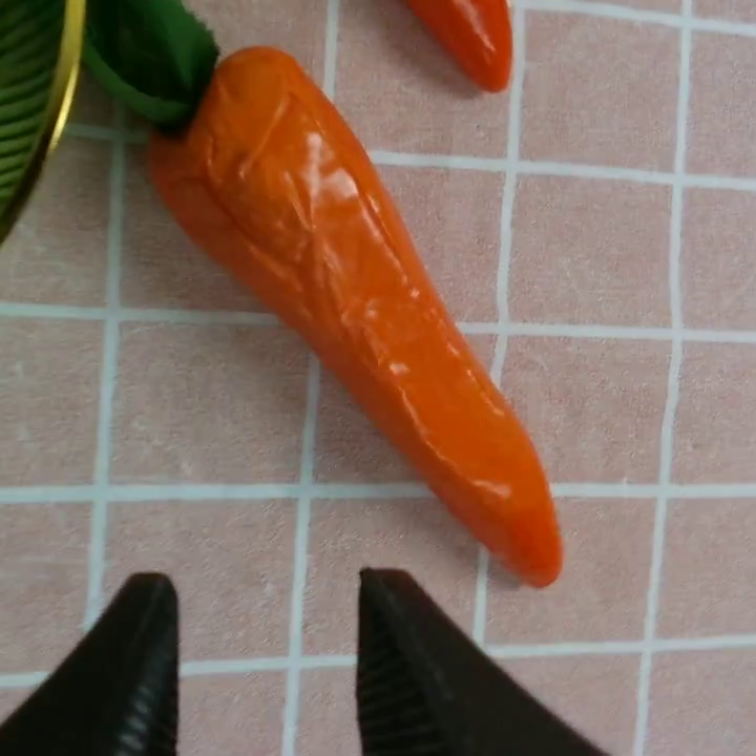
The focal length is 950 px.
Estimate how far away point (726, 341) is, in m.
0.25
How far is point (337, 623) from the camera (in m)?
0.23
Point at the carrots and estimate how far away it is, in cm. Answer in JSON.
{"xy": [365, 306], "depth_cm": 19.1}
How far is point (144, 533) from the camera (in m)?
0.21
